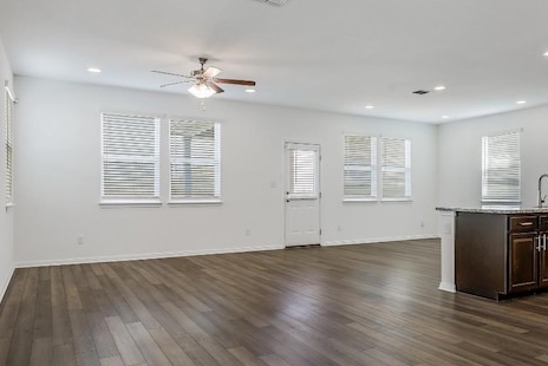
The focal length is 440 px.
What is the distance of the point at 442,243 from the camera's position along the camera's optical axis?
487cm

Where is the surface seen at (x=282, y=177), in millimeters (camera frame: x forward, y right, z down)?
(8625, 191, -100)

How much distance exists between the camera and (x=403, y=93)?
734 centimetres

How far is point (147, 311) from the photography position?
4.14 metres

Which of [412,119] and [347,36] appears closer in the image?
[347,36]

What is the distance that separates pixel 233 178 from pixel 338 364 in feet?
18.5

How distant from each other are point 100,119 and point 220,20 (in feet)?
11.8

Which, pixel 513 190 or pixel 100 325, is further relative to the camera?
pixel 513 190

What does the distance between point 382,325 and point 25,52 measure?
5166 millimetres

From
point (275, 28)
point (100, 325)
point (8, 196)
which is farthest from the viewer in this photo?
point (8, 196)

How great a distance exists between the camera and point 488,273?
14.2ft

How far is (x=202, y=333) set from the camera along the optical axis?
136 inches

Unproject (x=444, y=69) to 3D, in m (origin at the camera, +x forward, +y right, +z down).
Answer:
(5.79, 2.32, -1.54)

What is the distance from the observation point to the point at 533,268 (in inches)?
174

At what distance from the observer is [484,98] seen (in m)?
7.56

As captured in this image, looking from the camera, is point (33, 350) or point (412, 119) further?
point (412, 119)

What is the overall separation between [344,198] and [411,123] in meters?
2.64

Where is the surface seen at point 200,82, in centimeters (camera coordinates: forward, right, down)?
(539, -87, -121)

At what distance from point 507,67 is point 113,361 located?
5683 millimetres

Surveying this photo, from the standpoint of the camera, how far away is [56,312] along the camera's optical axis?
13.7 feet

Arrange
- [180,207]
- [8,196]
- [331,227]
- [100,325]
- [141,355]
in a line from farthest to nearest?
[331,227]
[180,207]
[8,196]
[100,325]
[141,355]

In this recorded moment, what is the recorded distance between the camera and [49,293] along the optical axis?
16.2ft

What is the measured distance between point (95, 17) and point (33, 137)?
3.11 m
